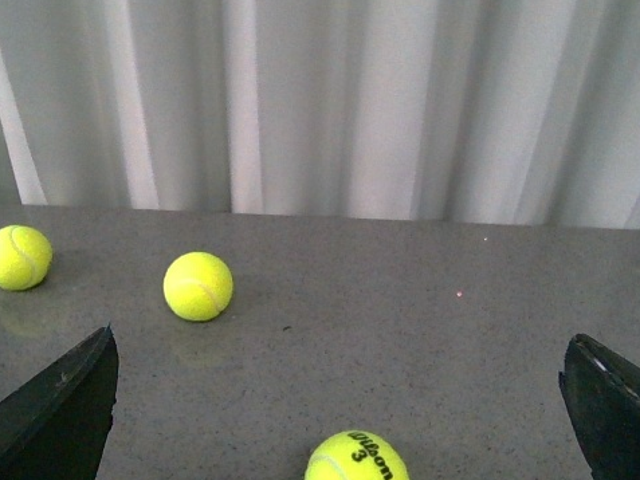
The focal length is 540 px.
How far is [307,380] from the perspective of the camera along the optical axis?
1.543 feet

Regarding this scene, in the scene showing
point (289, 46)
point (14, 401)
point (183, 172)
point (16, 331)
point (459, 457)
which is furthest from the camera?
point (183, 172)

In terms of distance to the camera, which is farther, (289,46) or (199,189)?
(199,189)

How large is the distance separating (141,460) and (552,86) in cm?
58.8

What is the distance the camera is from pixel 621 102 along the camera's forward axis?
669 mm

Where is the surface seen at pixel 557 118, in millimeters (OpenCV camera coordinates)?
(291, -150, 668)

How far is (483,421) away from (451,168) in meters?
0.384

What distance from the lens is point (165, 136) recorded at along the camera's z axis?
669 millimetres

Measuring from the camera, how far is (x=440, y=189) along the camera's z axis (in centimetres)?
75.0

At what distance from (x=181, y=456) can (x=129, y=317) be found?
0.179 m

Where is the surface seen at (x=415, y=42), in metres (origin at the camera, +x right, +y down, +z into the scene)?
(0.109, -0.227, 0.612)

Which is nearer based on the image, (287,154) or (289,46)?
(289,46)

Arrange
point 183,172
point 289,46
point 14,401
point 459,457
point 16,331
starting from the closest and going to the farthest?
1. point 14,401
2. point 459,457
3. point 16,331
4. point 289,46
5. point 183,172

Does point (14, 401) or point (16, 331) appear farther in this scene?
point (16, 331)

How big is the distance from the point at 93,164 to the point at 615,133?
0.689 metres

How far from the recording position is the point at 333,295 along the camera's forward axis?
576 millimetres

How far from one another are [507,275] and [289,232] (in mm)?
267

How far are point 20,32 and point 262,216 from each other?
365 mm

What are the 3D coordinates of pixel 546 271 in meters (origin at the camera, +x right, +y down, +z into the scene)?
(0.264, 0.037, 0.639)

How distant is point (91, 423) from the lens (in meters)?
0.087

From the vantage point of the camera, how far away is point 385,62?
0.631 m

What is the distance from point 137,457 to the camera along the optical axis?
1.295 feet

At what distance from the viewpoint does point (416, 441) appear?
0.423 metres
